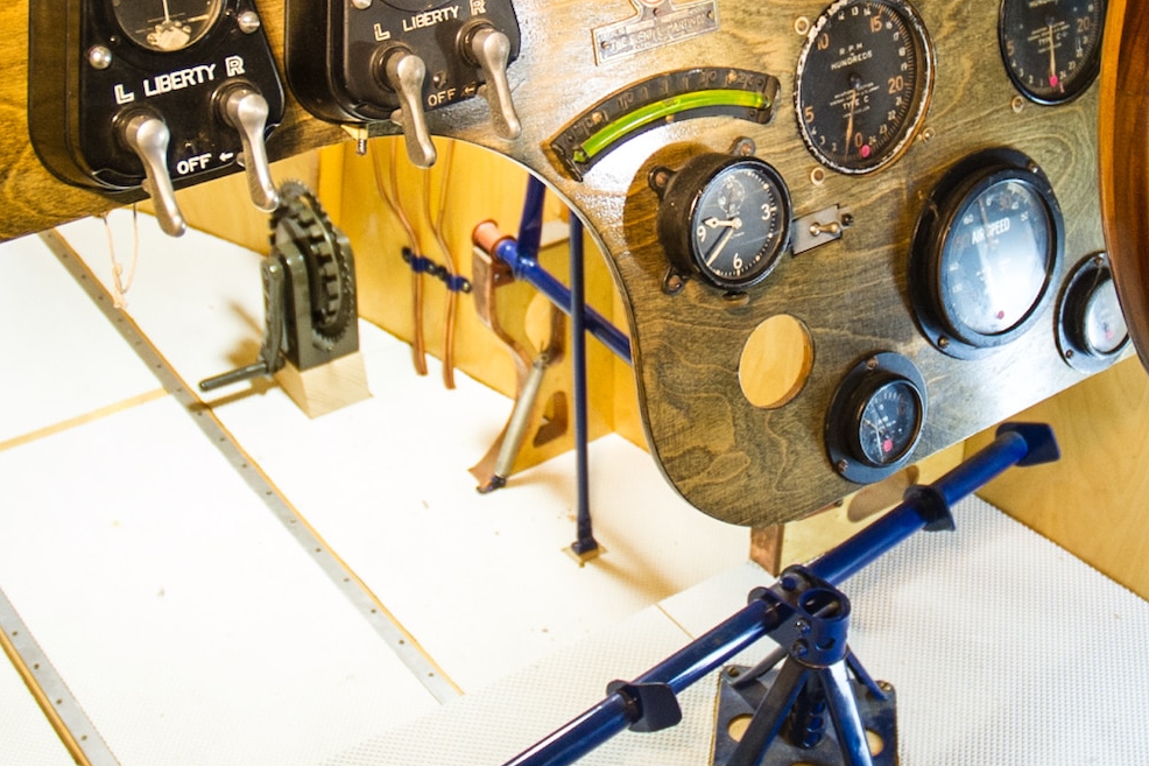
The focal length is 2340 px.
### Measure how far the blue painted tube at 739,627 and the metal support post at 578,392 are from each other.
The distance is about 0.38 m.

### Along the viewing direction, how far away is the metal support post at 578,392?
About 1.96 m from the camera.

### Could you estimate how far the blue painted tube at 739,627 is from the camera?
The blue painted tube at 739,627 sits about 1.62 m away.

